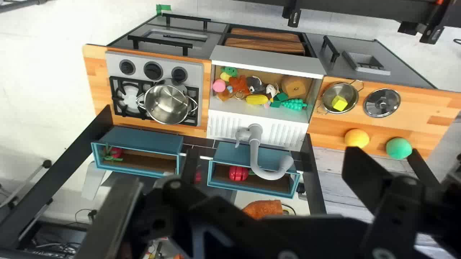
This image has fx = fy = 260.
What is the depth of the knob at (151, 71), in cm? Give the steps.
Real size ~ 5.6 cm
Opposite edges: (144, 71), (162, 71)
Apparent size = 162 - 144 = 18 px
Depth = focal length * real size / apparent size = 260 * 5.6 / 18 = 80.9 cm
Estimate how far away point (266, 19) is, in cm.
119.5
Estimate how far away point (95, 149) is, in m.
0.872
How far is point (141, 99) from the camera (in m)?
0.873
